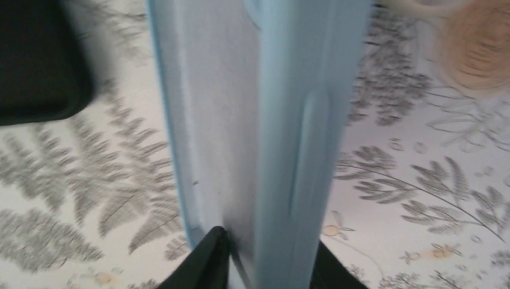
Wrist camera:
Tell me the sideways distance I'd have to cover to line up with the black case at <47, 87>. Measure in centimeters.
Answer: My estimate is 7.7 cm left.
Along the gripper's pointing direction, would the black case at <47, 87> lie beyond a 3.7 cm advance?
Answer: nope
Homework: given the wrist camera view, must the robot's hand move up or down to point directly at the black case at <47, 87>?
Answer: Move the hand up.
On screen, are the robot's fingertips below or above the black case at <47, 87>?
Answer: The robot's fingertips appear below the black case at <47, 87> in the image.
